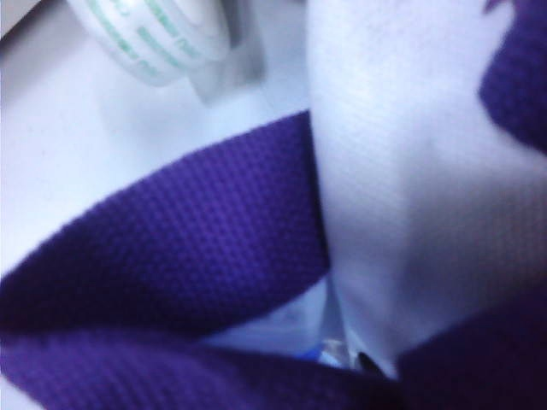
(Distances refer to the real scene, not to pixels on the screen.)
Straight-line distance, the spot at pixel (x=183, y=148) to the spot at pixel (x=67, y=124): five centimetres.
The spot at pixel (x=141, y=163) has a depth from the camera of thirteen centimetres.
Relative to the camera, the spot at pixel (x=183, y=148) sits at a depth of twelve centimetres.
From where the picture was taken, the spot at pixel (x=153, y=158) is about thirteen centimetres away.
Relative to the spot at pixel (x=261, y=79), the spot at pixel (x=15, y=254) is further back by three centimetres.
